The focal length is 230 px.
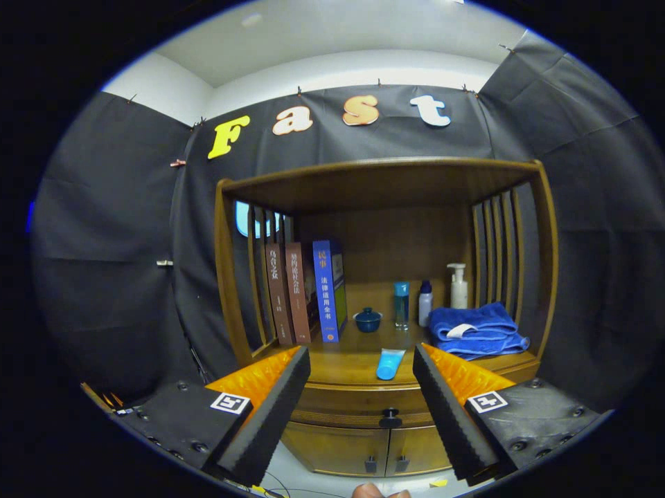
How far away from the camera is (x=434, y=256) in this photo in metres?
0.588

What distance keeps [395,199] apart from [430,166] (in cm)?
22.7

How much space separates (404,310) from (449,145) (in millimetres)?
1013

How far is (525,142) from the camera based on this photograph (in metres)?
0.682

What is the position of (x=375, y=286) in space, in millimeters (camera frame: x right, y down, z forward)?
(118, 122, 621)

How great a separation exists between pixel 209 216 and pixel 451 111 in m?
1.568

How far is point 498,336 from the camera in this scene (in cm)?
28.7

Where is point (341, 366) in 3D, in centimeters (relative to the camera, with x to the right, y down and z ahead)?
(0.9, 24.6, 36.2)

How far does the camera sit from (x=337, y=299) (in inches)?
19.99

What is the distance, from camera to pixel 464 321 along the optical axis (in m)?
0.350

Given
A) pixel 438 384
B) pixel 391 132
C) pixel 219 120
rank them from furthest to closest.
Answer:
pixel 219 120 → pixel 391 132 → pixel 438 384

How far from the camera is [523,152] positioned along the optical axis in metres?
0.715

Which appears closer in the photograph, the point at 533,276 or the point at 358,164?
the point at 358,164

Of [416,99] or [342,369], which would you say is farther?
[416,99]

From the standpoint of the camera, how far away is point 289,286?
489 mm

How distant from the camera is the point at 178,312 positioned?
101.6 centimetres

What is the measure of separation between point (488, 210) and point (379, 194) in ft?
0.950

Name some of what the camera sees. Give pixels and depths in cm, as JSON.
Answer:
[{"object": "small bowl", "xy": [368, 319], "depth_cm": 51.1}, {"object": "folded blue towel", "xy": [478, 333], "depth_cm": 30.7}, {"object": "wooden cabinet", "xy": [384, 290], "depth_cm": 61.4}, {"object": "bench", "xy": [350, 360], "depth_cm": 38.8}, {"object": "blue tube", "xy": [390, 363], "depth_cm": 33.9}, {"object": "drawer", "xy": [357, 404], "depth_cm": 28.1}]
